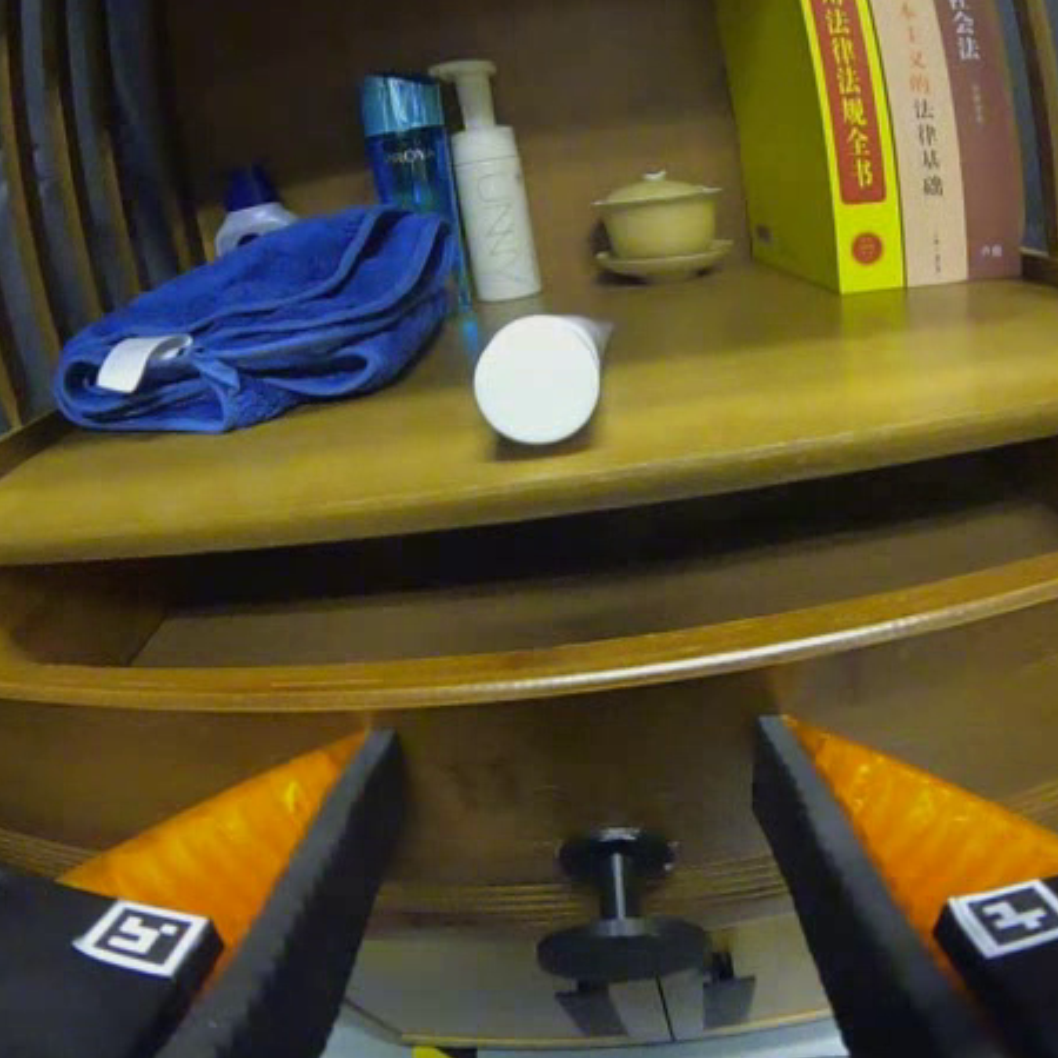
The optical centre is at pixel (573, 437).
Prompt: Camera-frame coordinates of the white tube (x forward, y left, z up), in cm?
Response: (23.3, 0.9, 2.2)

